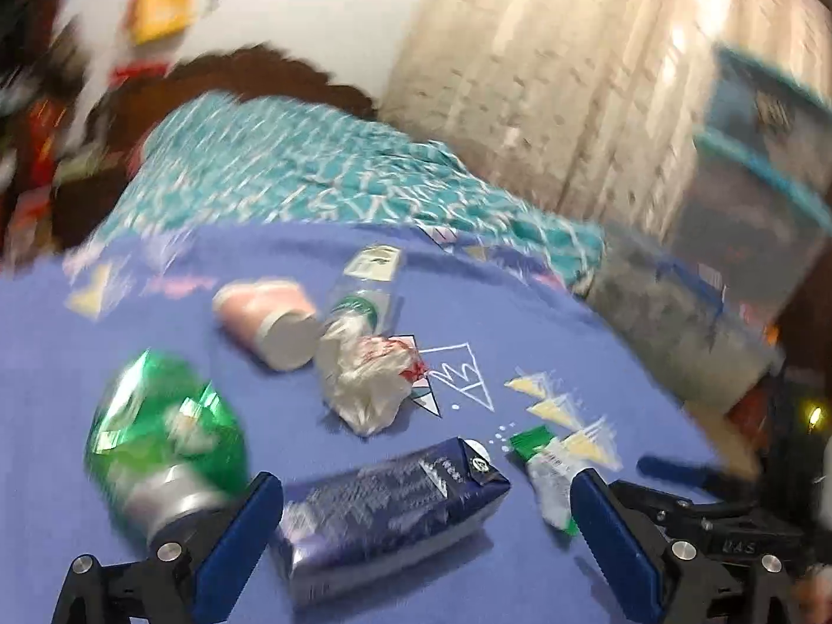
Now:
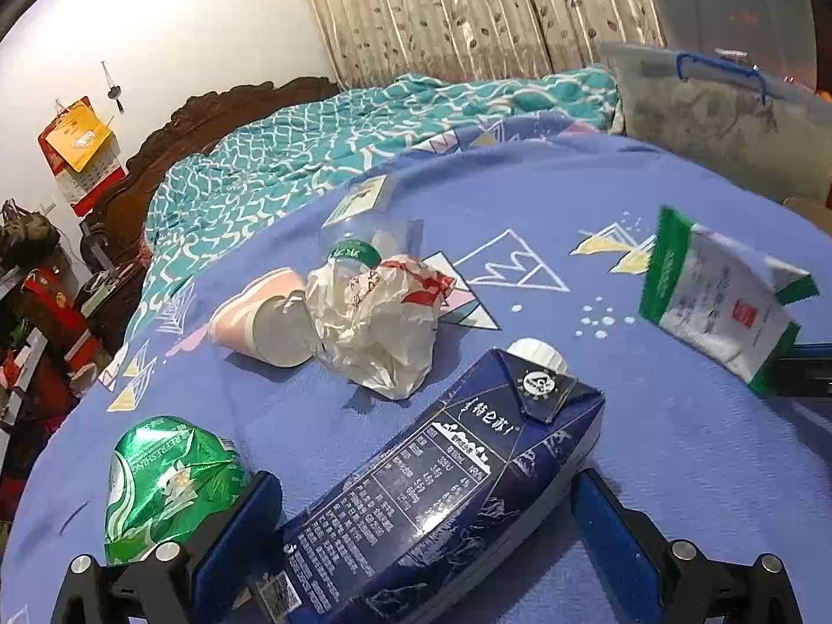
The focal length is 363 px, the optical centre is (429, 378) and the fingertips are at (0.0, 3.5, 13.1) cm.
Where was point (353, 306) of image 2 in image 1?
[363, 358]
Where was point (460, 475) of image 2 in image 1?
[430, 493]
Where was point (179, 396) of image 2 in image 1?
[153, 332]
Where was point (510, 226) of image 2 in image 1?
[468, 340]
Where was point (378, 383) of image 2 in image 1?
[352, 418]
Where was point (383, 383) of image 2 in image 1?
[356, 420]
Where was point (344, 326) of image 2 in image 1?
[349, 368]
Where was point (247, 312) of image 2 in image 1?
[266, 308]
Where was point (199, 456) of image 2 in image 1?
[209, 413]
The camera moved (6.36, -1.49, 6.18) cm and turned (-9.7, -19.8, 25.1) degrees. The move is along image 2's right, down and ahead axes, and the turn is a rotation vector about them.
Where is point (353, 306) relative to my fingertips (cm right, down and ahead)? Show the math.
Match in image 1: (363, 358)
Lens distortion: small
Corrected for the turn = (363, 358) rotated by (9.7, 19.8, -25.1) degrees = (470, 300)
Parallax in x = 470 - 353 = 117 px
Pixels from centre = 470 - 429 = 41 px
Depth = (focal length * move right - pixels from centre * move ahead) / parallax = (363 * 6.36 - 41 * 6.18) / 117 = (2308.68 - 253.38) / 117 = 2055.3 / 117 = 17.6 cm
Right of the camera: about -3.8 cm
Down from the camera: about -3.6 cm
From the fingertips = (right, down, depth) - fingertips = (-3.8, -3.6, 17.6) - (0.0, 3.5, 13.1) = (-3.8, -7.1, 4.5) cm
Is that point where the fingertips would close? no
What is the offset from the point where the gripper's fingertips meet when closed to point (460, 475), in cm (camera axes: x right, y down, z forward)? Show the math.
Match in image 1: (430, 493)
Lens distortion: small
Corrected for the turn = (430, 493) rotated by (9.7, 19.8, -25.1) degrees = (594, 396)
Parallax in x = 594 - 460 = 134 px
Pixels from centre = 594 - 429 = 165 px
Depth = (focal length * move right - pixels from centre * move ahead) / parallax = (363 * 6.36 - 165 * 6.18) / 134 = (2308.68 - 1019.7) / 134 = 1288.98 / 134 = 9.6 cm
Right of the camera = (x - centre x) * depth / focal length = (460 - 429) * 9.6 / 363 = 0.8 cm
Down from the camera = (y - centre y) * depth / focal length = (475 - 378) * 9.6 / 363 = 2.6 cm
From the fingertips = (right, down, depth) - fingertips = (0.8, 2.6, 9.6) - (0.0, 3.5, 13.1) = (0.8, -0.9, -3.5) cm
Is that point where the fingertips would close? maybe
